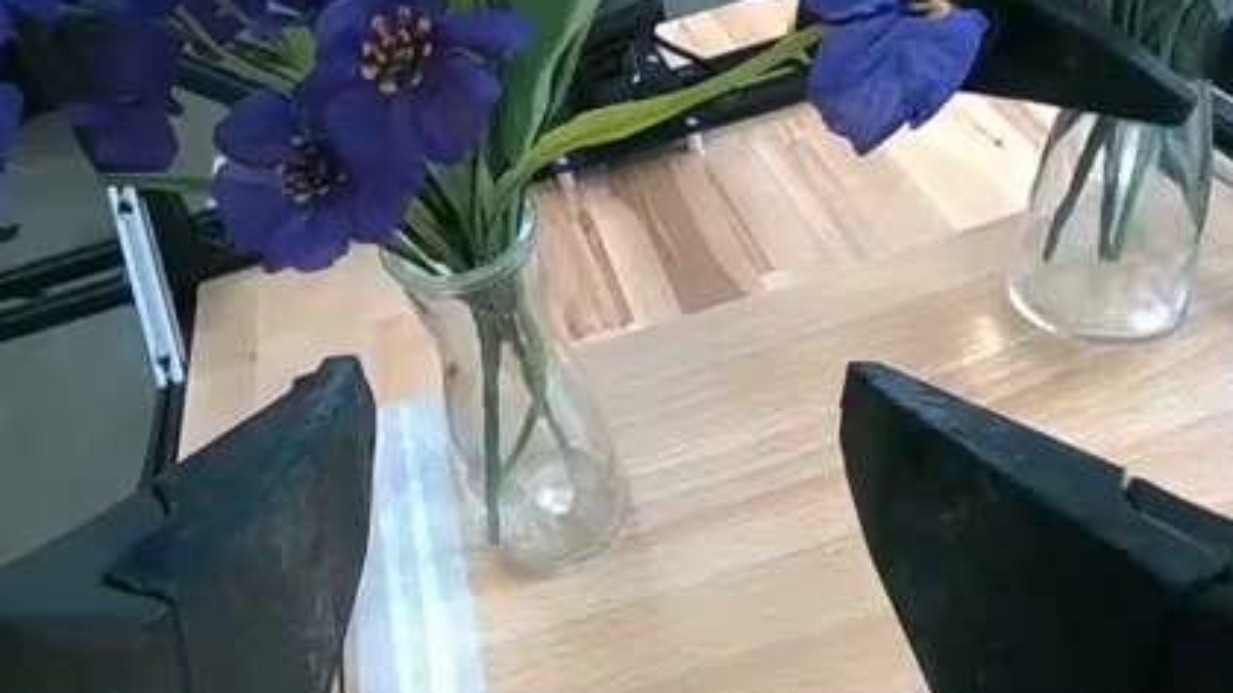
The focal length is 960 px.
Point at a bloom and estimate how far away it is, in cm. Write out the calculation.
Location: (303, 204)
Edge pixels: (215, 143), (371, 242)
Span in pixels = √((371 - 215)² + (242 - 143)²) = 185 px
Physical span ≈ 3.2 cm
Distance = focal length · physical span / span in pixels = 960 · 3.2 / 185 = 16.6 cm
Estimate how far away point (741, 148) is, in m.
0.75
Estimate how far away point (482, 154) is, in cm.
22.3
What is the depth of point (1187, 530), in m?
0.07
